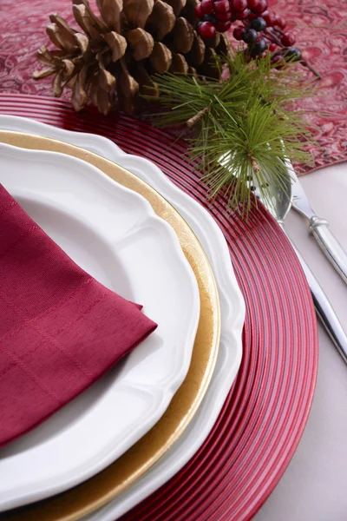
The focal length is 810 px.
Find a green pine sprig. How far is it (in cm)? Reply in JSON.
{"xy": [239, 124], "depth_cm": 51.8}
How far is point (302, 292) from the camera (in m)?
0.461
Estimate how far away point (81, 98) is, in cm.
51.6
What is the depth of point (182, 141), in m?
0.525
